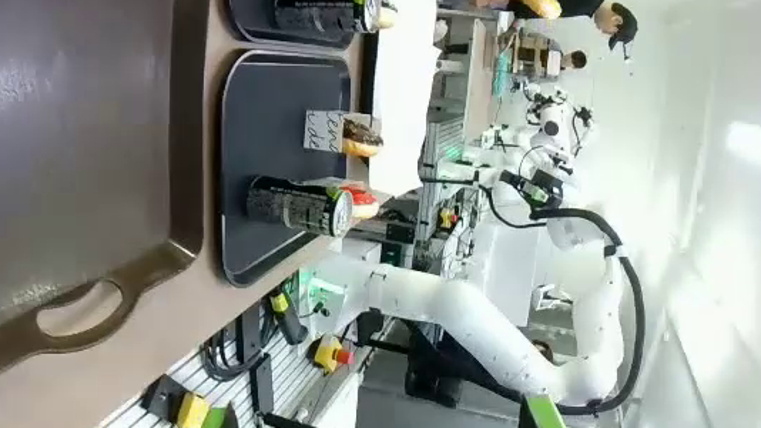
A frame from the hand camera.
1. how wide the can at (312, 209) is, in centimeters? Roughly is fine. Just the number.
5
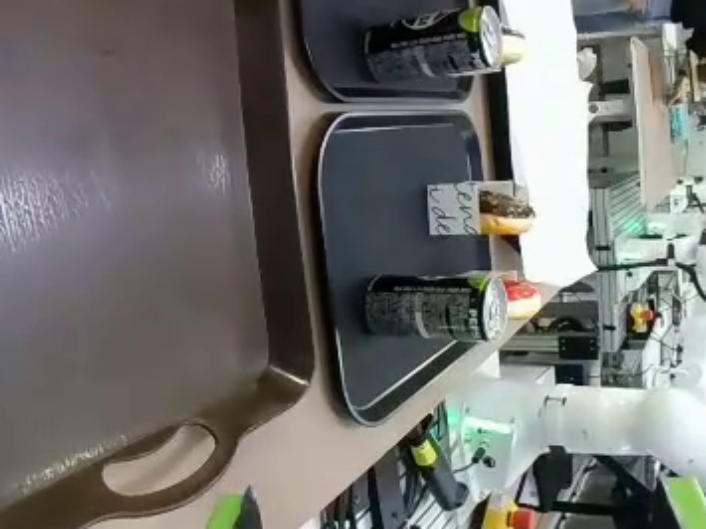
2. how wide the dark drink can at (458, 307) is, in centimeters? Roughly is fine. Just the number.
5
